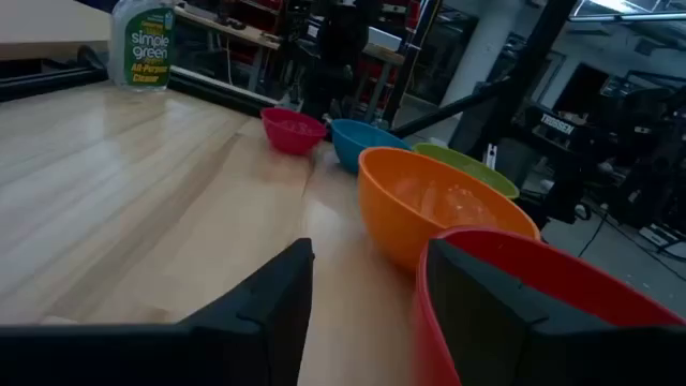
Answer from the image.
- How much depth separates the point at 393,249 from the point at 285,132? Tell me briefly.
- 19.6 cm more distance.
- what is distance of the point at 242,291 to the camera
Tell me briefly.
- Roughly 6.9 cm.
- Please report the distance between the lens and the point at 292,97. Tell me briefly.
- I'd say 77.8 cm.
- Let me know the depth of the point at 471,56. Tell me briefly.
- It's roughly 505.6 cm from the lens.
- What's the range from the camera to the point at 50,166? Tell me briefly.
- 35.3 cm or so.
